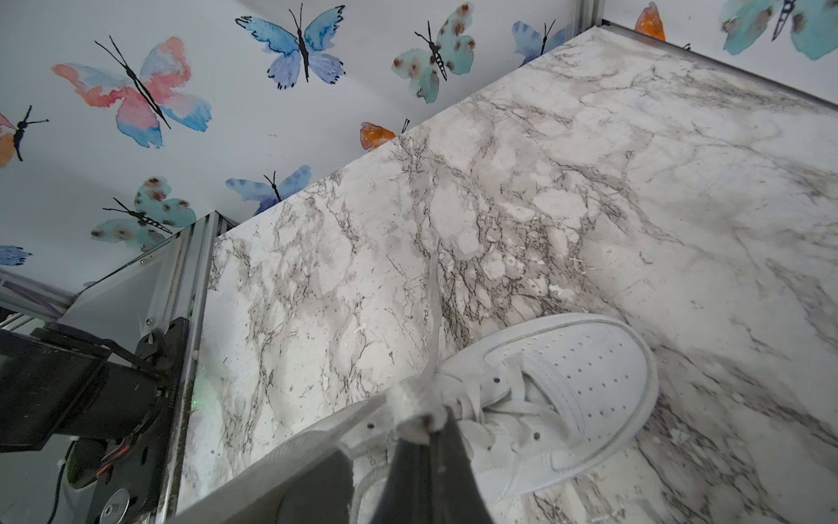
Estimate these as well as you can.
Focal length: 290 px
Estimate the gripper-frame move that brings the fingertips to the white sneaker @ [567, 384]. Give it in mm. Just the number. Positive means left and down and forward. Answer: -83, 47, 59
